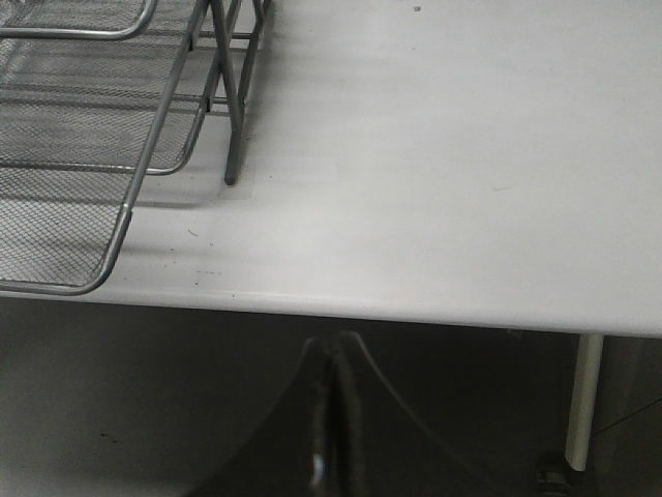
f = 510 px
Question: Tell me: the surface at (x=525, y=385) or the surface at (x=578, y=199), which is nearer the camera?
(1) the surface at (x=525, y=385)
(2) the surface at (x=578, y=199)
Answer: 2

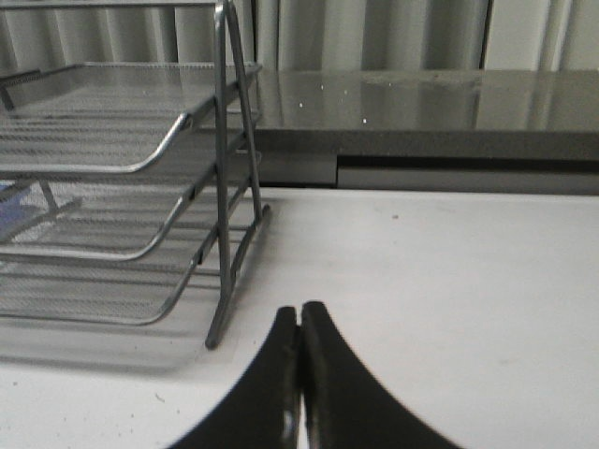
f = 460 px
Question: Tell me: the surface at (x=374, y=386) or the surface at (x=344, y=39), which is nearer the camera?
(1) the surface at (x=344, y=39)
(2) the surface at (x=374, y=386)
Answer: 2

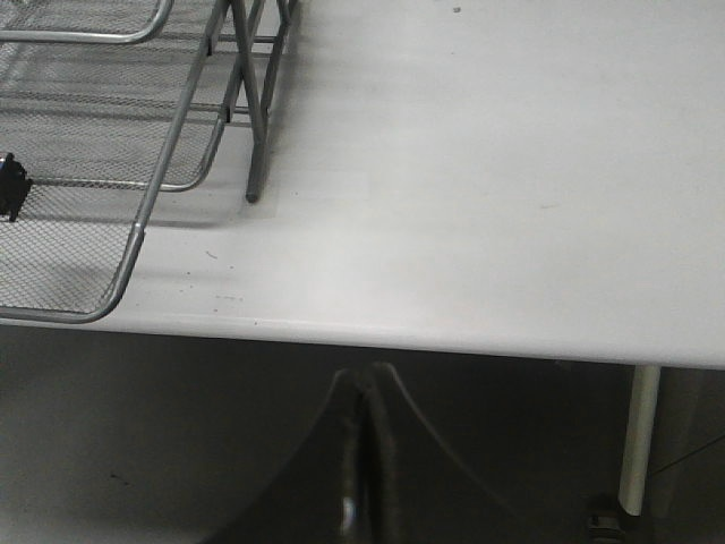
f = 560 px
Question: Tell me: the surface at (x=283, y=526) or the surface at (x=508, y=219), which is nearer the camera?
(1) the surface at (x=283, y=526)
(2) the surface at (x=508, y=219)
Answer: 1

